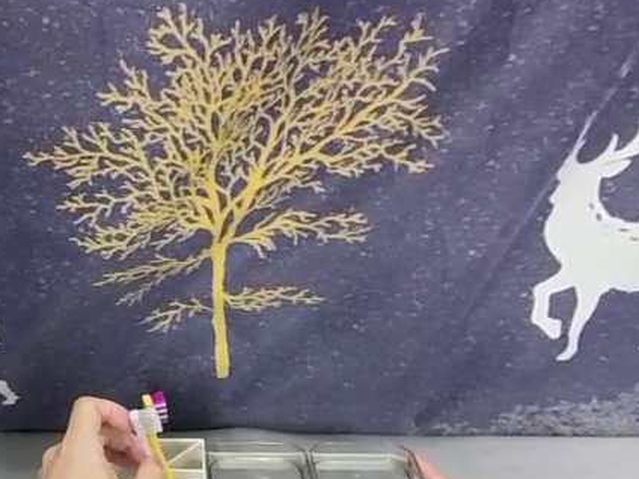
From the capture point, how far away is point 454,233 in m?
0.58

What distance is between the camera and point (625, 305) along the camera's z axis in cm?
67.4

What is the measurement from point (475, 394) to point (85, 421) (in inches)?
16.07

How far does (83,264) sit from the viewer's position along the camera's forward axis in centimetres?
49.4

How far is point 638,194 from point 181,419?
425mm

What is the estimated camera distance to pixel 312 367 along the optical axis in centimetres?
64.2

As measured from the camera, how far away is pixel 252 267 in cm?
58.6

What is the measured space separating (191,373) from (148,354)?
4.8 cm

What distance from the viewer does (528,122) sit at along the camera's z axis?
53.7 centimetres

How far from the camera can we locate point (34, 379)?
1.888ft

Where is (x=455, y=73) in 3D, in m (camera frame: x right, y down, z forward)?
(0.084, -0.121, 0.531)

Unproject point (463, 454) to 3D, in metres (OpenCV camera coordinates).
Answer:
(0.130, 0.225, 0.703)

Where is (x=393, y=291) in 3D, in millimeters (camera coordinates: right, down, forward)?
(56, 48, 601)

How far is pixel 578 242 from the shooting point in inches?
25.21

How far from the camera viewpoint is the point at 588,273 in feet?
2.14
